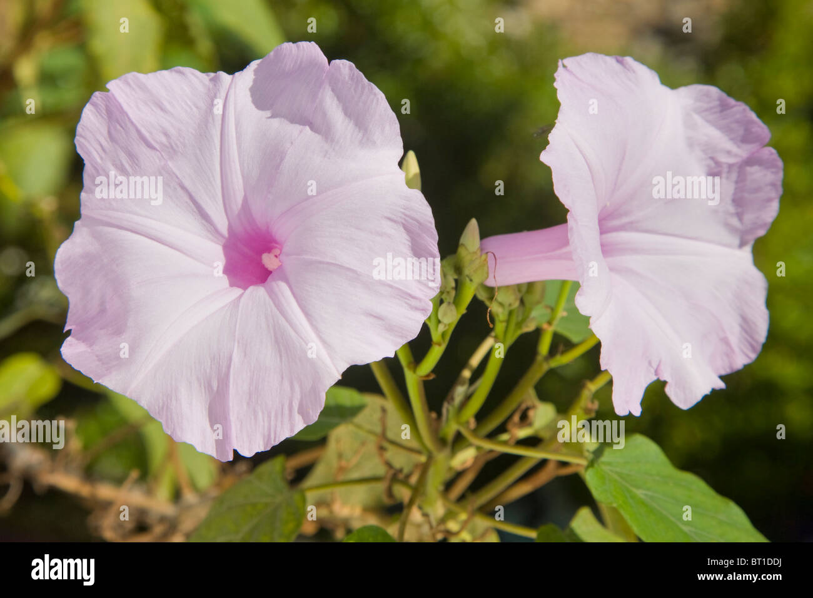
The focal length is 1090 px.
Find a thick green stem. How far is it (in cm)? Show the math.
Position in the image: (544, 445)
Endpoints: (477, 506), (609, 375)
Span in the image = √((609 − 477)² + (506 − 375)²) = 186 px
Physical span ≈ 4.4 cm
Distance = focal length × physical span ÷ span in the image = 1090 × 4.4 ÷ 186 = 25.8 cm
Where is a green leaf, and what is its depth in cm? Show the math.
Position in the image: (664, 496)
Endpoints: (593, 462), (765, 540)
Span in the image = √((765 − 593)² + (540 − 462)²) = 189 px
Physical span ≈ 4.2 cm
Distance = focal length × physical span ÷ span in the image = 1090 × 4.2 ÷ 189 = 24.2 cm
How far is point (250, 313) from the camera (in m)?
0.21
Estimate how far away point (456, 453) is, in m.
0.25
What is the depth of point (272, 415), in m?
0.20
